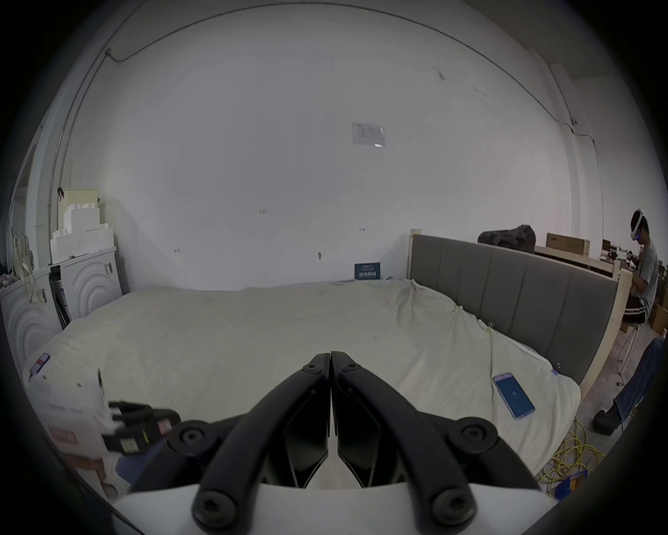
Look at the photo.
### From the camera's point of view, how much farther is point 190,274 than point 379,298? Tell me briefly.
7.9 in, approximately.

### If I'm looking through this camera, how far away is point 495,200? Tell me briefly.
Roughly 52.3 in.

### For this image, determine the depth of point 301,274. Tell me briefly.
Roughly 48.0 in.

